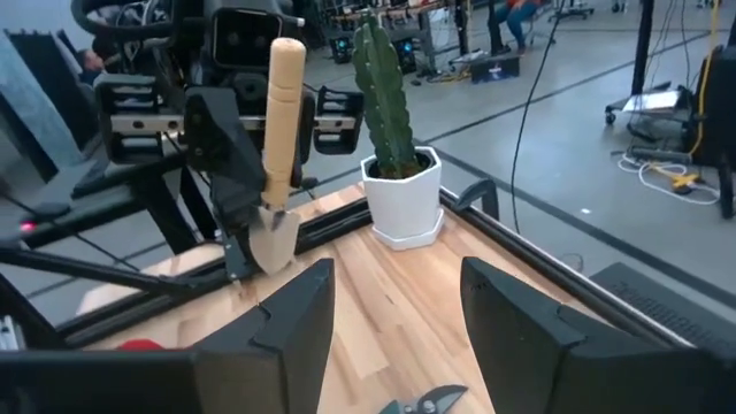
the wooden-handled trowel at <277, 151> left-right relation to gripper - left
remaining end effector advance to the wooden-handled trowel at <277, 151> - 10.6 cm
